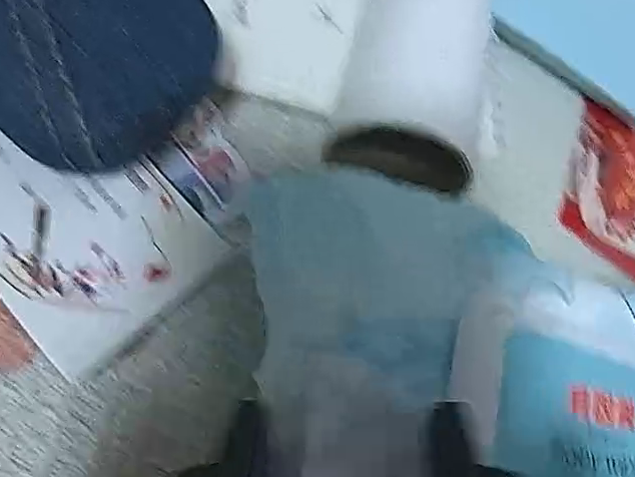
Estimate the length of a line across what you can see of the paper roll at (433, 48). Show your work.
Physical size ≈ 4.0 cm
Edge pixels: (358, 29), (484, 62)
Size in pixels = sqrt((484 - 358)^2 + (62 - 29)^2) = 130 px
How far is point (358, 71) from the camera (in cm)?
17.4
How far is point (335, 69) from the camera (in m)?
0.21
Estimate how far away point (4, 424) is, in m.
0.13
